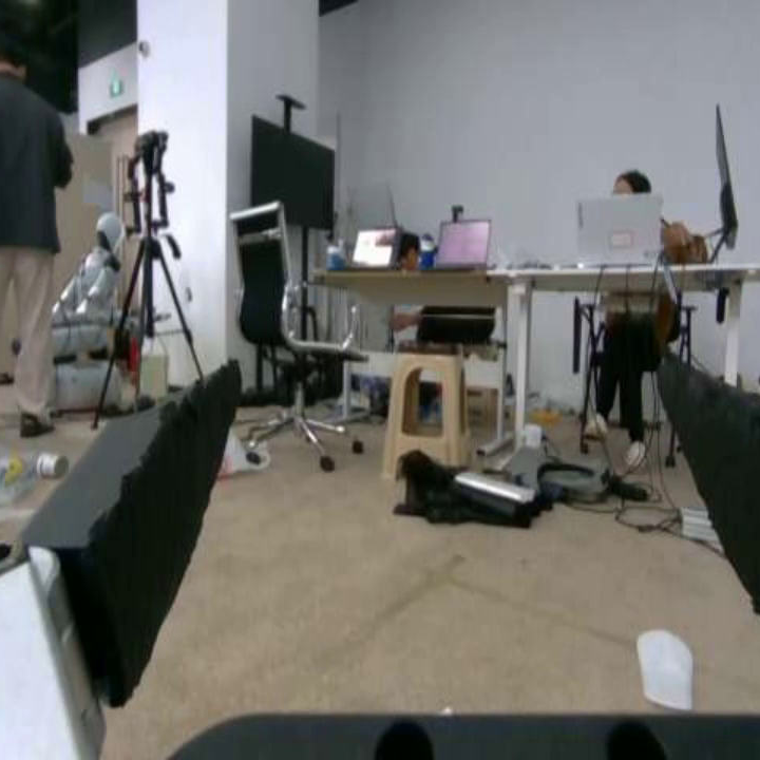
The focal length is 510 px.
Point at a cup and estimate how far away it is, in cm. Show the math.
Pixel: (667, 668)
Endpoints: (640, 669), (694, 669)
Apparent size = 694 - 640 = 54 px
Real size ≈ 11.0 cm
Distance from the camera = focal length · real size / apparent size = 510 · 11.0 / 54 = 103.9 cm
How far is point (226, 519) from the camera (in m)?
1.727
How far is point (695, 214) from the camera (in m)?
3.880
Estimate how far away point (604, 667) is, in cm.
106.5
